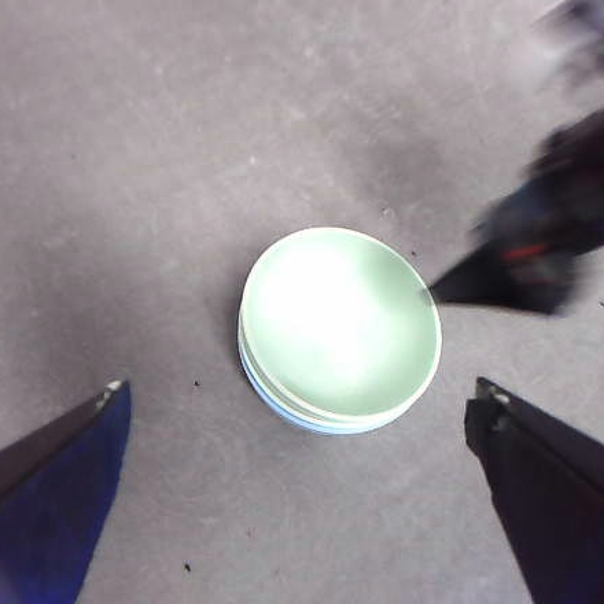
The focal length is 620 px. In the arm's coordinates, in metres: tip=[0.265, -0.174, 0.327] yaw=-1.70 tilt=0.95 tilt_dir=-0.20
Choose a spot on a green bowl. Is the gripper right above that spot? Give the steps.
Green bowl: at (338, 316)
Going straight down, the gripper lands at: (256, 594)
Offset right in the picture ≈ 0.058 m
Offset up in the picture ≈ 0.196 m
Picture right, in the arm's axes = (cos(yaw), sin(yaw)) = (cos(-1.70), sin(-1.70)) = (-0.129, -0.992)
Picture up, in the arm's axes = (-sin(yaw), cos(yaw)) = (0.992, -0.129)
Move = offset right · picture right + offset up · picture up = 0.058 · (-0.129, -0.992) + 0.196 · (0.992, -0.129) = (0.187, -0.083) m
Goal = tip + move = (0.265, -0.174) + (0.187, -0.083) = (0.452, -0.257) m
Length of the move = √(0.187² + (-0.083)²) = 0.205 m
Lined up (within 0.02 m)? 0.205 ≥ 0.02, so no
